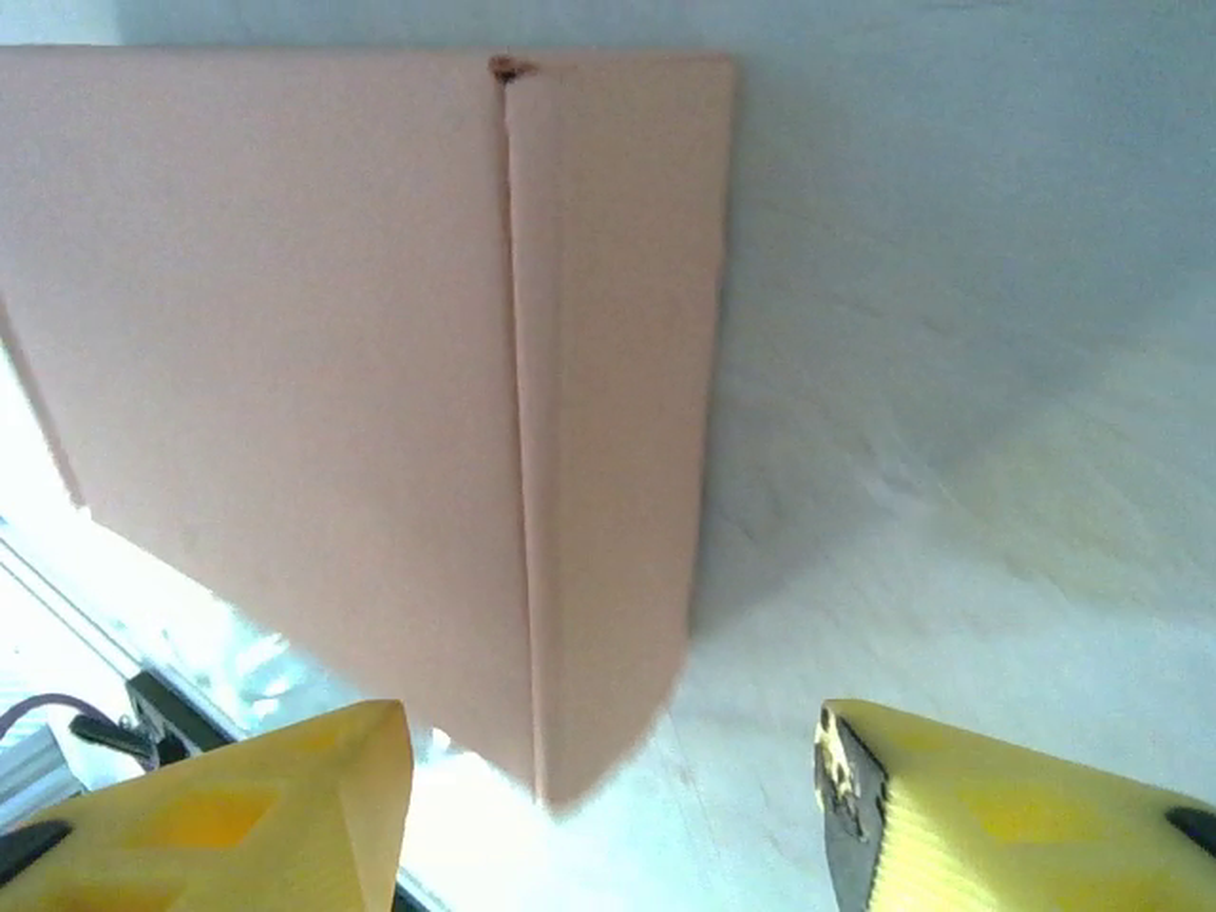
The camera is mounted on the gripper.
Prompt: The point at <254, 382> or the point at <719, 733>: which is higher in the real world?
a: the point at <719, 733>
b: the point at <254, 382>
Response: b

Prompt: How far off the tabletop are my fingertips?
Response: 4cm

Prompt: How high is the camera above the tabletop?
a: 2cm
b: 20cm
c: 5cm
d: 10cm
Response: d

